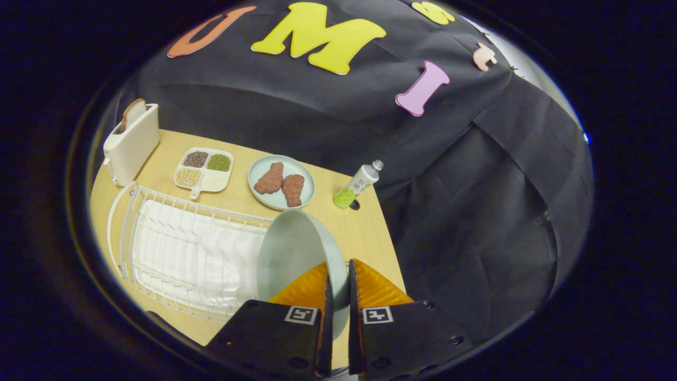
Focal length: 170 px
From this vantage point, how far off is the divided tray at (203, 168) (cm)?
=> roughly 36.5cm
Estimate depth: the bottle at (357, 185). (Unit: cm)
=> roughly 49.7cm
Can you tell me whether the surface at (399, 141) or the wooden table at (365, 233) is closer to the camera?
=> the wooden table at (365, 233)
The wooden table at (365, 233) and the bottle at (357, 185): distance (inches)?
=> roughly 7.8in
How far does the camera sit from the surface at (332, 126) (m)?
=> roughly 0.609m
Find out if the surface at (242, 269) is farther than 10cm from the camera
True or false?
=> true
